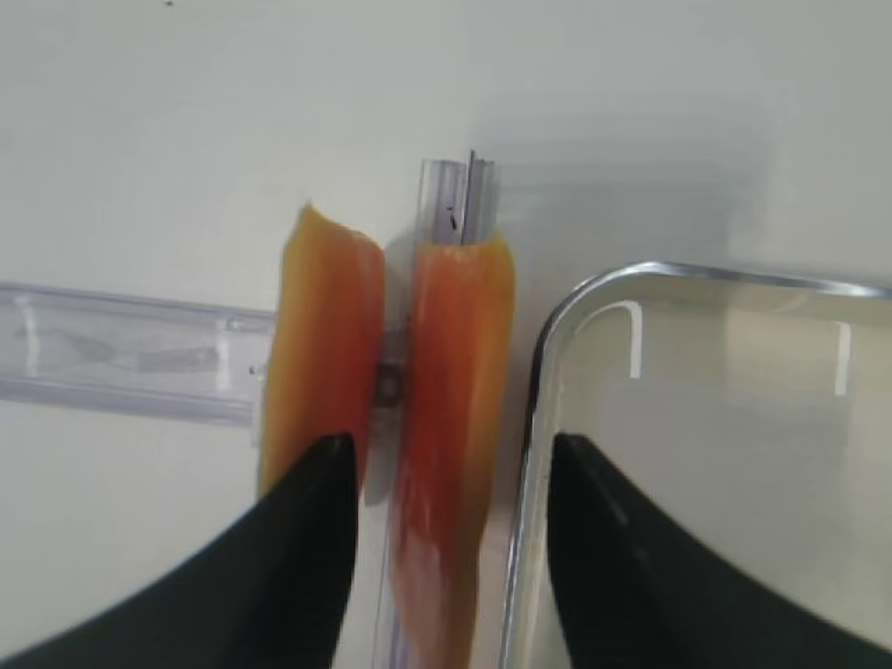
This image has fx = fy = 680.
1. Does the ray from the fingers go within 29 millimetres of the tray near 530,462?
No
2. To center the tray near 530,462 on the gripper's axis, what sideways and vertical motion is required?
It's 0.024 metres right and 0.045 metres down in the gripper's frame.
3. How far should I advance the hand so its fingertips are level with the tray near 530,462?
Looks like 0.065 metres.
